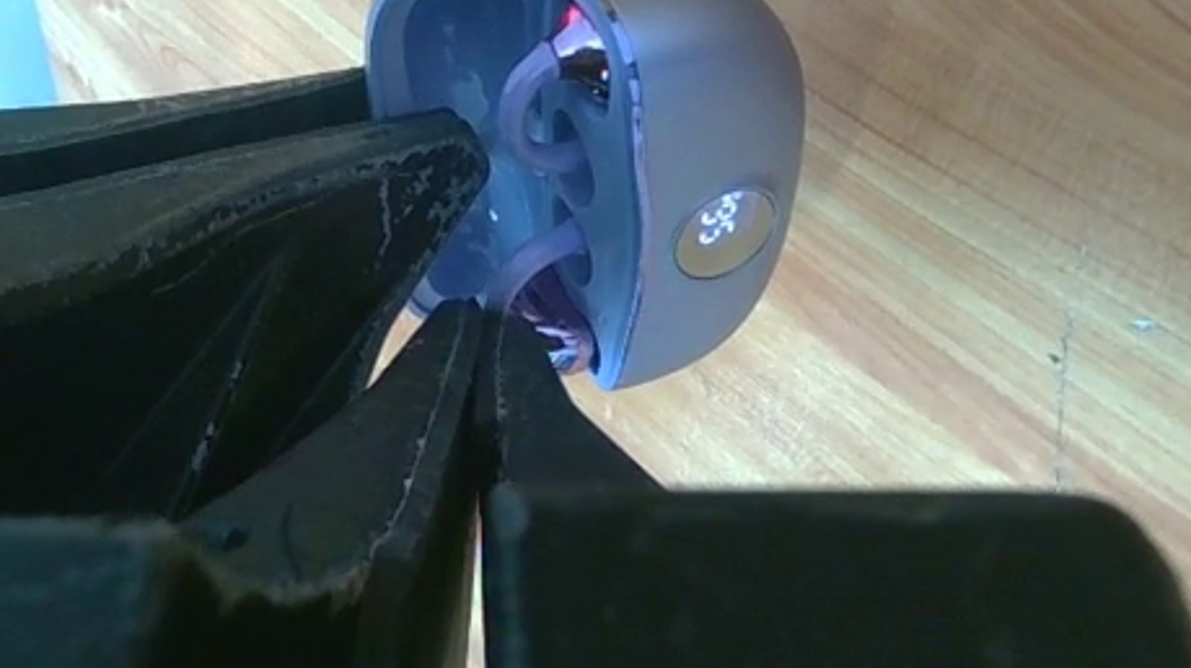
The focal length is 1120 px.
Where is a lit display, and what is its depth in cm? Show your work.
Position in the image: (721, 229)
Endpoints: (685, 273), (766, 193)
Size in the image = √((766 − 685)² + (273 − 193)²) = 114 px
Actual size ≈ 1.4 cm
Depth = focal length × actual size / size in the image = 1120 × 1.4 / 114 = 13.8 cm
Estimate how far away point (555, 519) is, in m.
0.034
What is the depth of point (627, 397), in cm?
24.1
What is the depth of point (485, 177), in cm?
15.4
